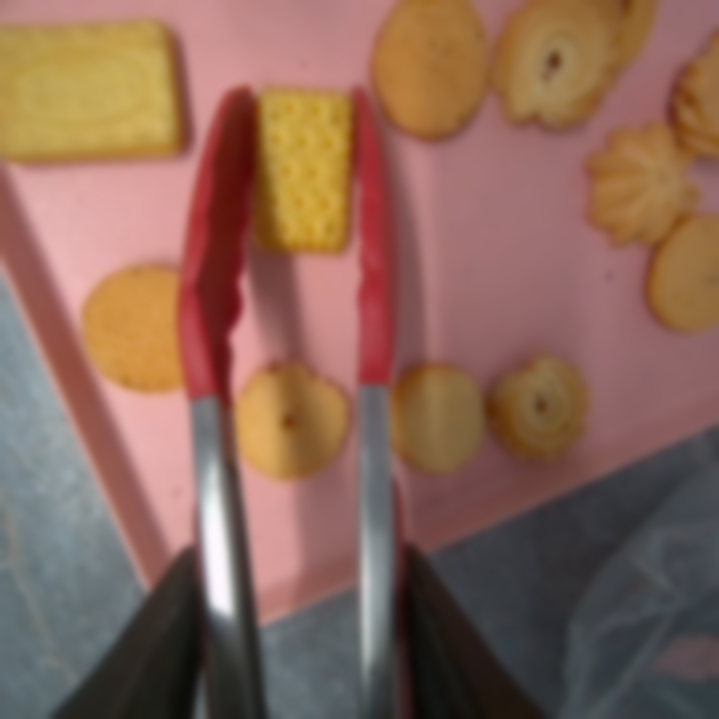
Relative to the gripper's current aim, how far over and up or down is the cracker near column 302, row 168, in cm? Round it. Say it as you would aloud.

zero centimetres left; eight centimetres up

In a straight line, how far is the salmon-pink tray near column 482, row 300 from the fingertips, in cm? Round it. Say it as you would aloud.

eleven centimetres

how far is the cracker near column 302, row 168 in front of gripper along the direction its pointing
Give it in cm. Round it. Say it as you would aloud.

seven centimetres

